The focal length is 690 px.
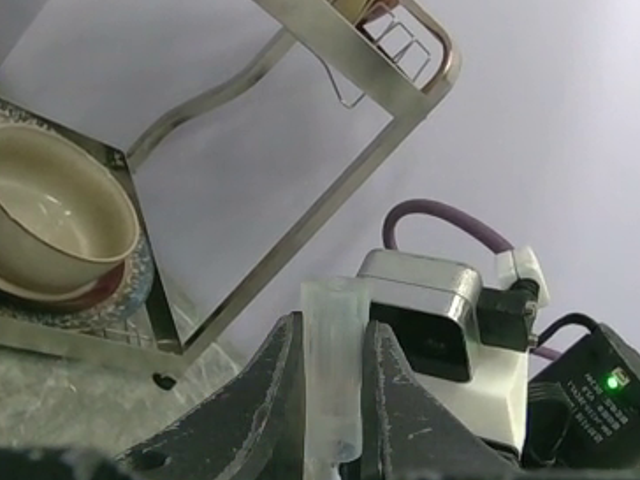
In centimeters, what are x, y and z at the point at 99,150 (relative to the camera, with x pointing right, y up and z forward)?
(-24.3, 9.9, 78.3)

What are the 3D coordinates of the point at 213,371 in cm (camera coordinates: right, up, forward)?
(-11.4, -14.3, 75.4)

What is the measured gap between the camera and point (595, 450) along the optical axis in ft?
0.88

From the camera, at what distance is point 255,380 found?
106mm

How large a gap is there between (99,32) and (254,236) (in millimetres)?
320

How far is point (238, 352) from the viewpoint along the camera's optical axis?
2.694ft

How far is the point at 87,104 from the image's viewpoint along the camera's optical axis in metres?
0.90

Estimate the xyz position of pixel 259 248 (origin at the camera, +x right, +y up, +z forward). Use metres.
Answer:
(-0.073, -0.011, 0.856)

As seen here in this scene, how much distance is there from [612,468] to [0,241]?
17.49 inches

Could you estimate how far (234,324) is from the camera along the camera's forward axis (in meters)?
0.88

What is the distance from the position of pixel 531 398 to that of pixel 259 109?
0.61m

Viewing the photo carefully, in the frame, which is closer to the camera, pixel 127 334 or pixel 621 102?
pixel 127 334

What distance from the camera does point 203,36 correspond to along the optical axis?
2.765 feet

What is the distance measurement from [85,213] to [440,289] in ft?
1.61

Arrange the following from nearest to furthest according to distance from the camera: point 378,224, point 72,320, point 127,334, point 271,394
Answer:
point 271,394 < point 72,320 < point 127,334 < point 378,224

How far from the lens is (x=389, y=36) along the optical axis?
2.175 ft

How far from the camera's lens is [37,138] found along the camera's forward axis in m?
0.61

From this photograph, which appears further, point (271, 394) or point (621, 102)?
point (621, 102)

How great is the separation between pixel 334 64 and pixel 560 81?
0.34 m

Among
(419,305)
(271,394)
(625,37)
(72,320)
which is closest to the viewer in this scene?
(271,394)

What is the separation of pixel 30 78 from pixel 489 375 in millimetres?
845

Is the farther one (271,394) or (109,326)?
(109,326)

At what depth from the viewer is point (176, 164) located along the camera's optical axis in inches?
34.29
